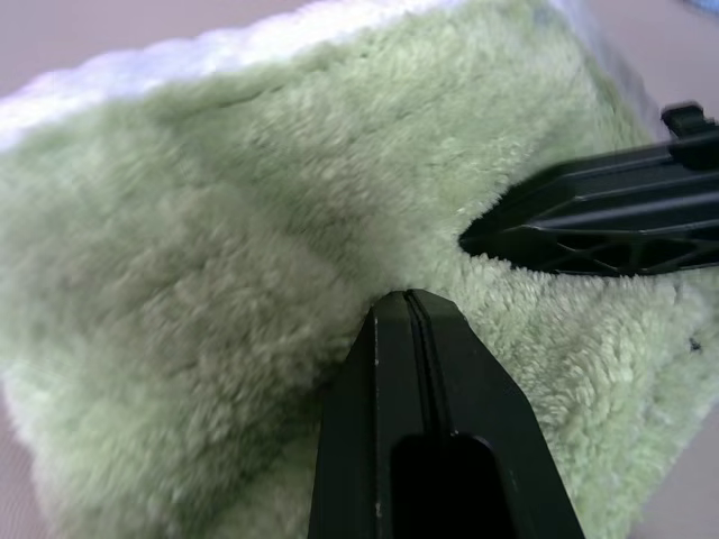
* **the spot at column 233, row 225 distance to camera:** 7.5 cm
* **the spot at column 44, row 309 camera range:** 6.4 cm
* **true distance the spot at column 245, row 399 to the spot at column 233, row 225:** 2.9 cm
